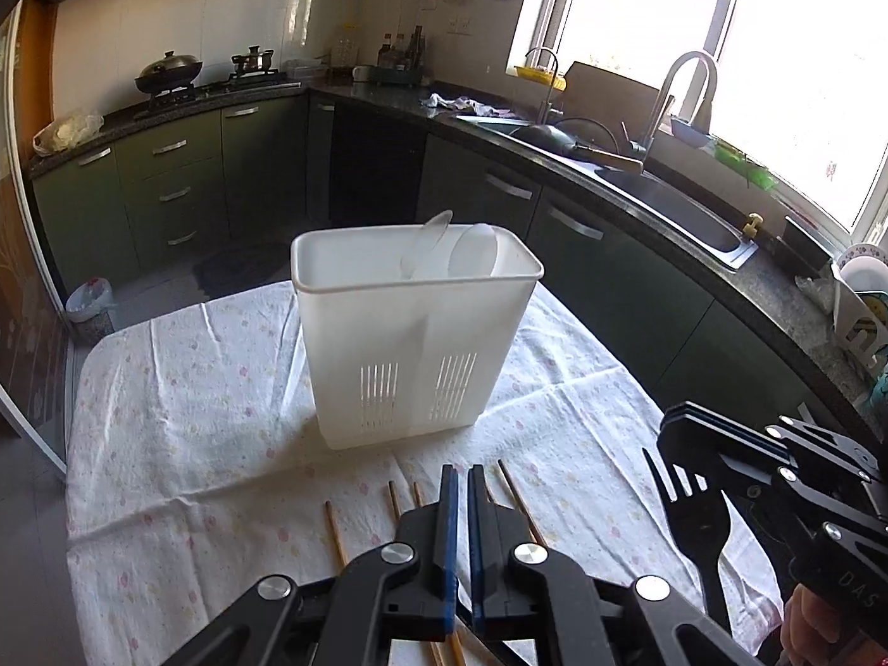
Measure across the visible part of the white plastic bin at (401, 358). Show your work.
Actual size ≈ 13.4 cm
Edges: (306, 344), (526, 304)
Apparent size = √((526 − 306)² + (344 − 304)²) = 224 px
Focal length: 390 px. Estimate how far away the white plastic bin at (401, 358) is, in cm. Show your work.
Depth = focal length × actual size / apparent size = 390 × 13.4 / 224 = 23.3 cm
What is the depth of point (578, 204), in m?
0.674
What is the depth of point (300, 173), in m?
1.542
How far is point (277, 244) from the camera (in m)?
1.710
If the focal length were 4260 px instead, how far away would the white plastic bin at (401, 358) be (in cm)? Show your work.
Depth = focal length × actual size / apparent size = 4260 × 13.4 / 224 = 254.8 cm
